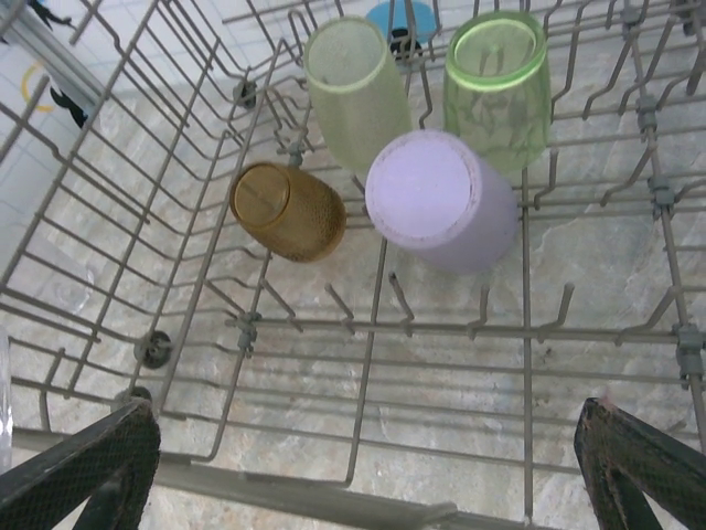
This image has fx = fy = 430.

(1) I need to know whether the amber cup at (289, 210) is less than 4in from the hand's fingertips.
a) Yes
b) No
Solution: b) No
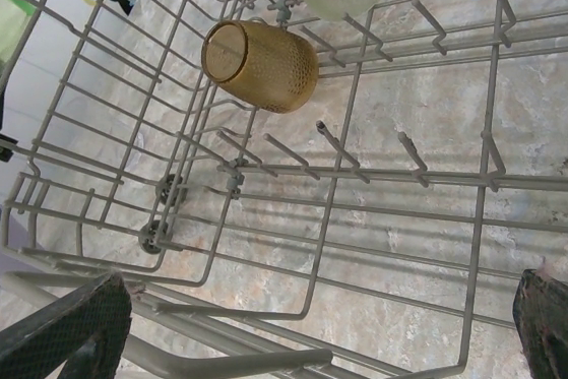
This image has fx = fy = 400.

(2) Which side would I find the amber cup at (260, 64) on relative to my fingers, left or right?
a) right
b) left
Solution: b) left
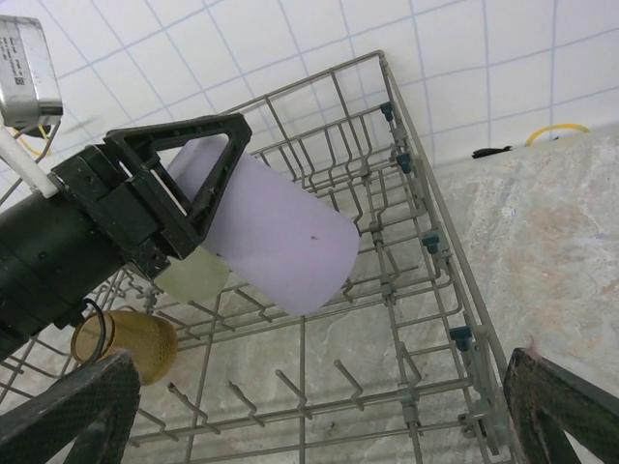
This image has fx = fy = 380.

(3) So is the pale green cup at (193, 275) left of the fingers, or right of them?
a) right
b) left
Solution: b) left
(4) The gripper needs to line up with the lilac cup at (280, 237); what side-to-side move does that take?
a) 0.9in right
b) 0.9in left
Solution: b) 0.9in left
